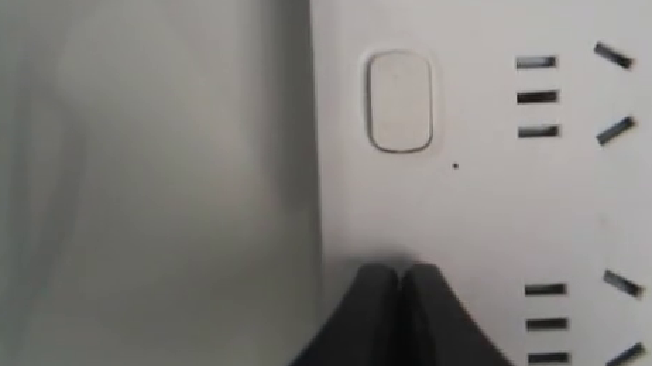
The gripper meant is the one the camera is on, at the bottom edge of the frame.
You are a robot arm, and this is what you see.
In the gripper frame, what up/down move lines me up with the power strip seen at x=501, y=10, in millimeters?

up 54

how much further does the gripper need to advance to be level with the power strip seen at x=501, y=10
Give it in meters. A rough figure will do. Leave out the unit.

0.03

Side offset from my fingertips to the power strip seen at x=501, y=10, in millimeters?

right 19

